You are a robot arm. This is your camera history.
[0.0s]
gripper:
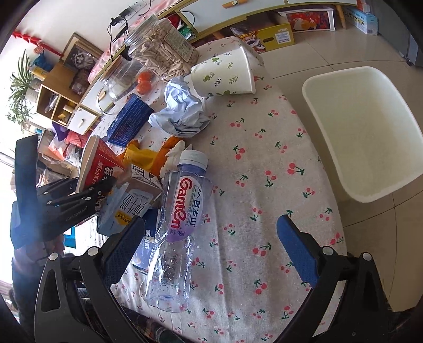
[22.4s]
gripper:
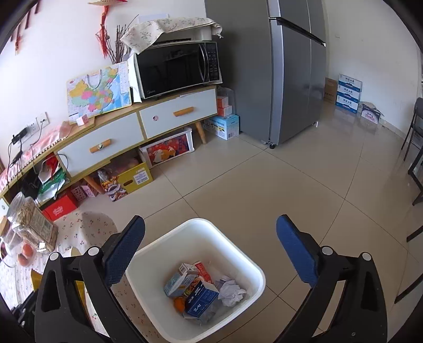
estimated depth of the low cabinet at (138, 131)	77.4 centimeters
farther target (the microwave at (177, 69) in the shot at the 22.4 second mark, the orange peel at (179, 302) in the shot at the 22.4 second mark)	the microwave
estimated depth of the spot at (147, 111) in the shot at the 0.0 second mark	30.1 centimeters
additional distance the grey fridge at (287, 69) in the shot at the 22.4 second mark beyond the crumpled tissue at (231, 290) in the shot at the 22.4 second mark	32.2 centimeters
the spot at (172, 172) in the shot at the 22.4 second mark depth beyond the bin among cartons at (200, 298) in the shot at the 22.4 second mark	58.7 centimeters
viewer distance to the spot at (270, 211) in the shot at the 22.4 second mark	66.7 centimeters
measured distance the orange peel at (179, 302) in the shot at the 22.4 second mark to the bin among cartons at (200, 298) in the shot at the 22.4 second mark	7.8 centimeters
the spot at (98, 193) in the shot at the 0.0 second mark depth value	15.8 centimeters
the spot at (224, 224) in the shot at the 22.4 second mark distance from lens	64.5 centimeters
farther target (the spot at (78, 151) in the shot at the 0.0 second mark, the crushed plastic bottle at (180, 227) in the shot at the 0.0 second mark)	the spot at (78, 151) in the shot at the 0.0 second mark
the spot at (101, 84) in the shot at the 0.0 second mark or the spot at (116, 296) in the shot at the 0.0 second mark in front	the spot at (116, 296) in the shot at the 0.0 second mark
